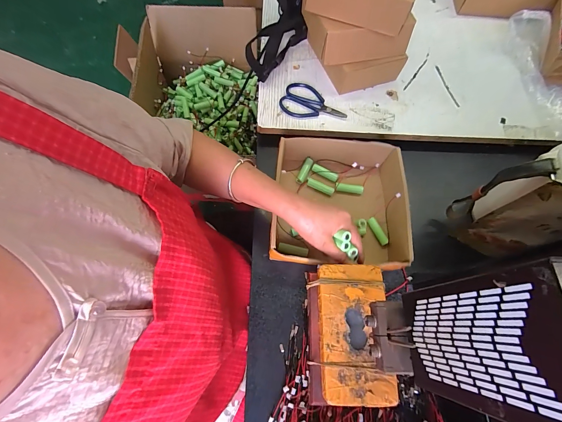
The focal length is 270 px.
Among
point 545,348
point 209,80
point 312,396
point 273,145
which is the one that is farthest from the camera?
point 209,80

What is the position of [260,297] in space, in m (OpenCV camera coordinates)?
(-0.031, 0.133, 0.419)

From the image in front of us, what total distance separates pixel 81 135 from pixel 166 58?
2.303 ft

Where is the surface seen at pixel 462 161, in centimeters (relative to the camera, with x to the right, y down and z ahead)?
(35.6, -9.7, 53.6)

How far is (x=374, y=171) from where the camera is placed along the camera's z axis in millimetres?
507

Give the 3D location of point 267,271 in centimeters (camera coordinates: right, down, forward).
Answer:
(-2.2, 9.7, 43.6)

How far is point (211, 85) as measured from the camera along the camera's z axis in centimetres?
71.7

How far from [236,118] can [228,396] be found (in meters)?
0.59

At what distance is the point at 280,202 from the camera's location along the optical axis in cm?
35.5

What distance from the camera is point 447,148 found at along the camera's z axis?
536 mm

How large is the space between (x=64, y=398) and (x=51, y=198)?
0.12m

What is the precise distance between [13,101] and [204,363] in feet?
0.83

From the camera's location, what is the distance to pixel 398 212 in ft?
1.45

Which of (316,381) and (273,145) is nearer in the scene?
(316,381)

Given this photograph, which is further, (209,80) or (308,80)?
(209,80)

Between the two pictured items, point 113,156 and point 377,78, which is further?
point 377,78

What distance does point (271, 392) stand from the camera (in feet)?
1.22

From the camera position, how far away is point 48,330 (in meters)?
0.16

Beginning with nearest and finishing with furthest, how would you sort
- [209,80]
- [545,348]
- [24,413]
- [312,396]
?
[545,348] < [24,413] < [312,396] < [209,80]

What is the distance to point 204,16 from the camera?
724 millimetres

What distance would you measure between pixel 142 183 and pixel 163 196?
32 millimetres

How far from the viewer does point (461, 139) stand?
0.52 meters

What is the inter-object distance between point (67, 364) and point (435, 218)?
1.690 feet
